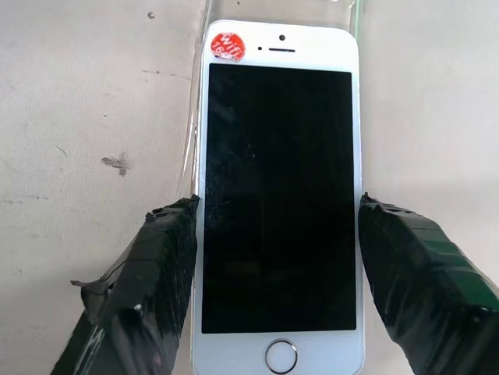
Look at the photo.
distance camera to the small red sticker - 10.0 cm.
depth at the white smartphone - 9.6 cm.
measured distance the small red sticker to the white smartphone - 5.4 cm.
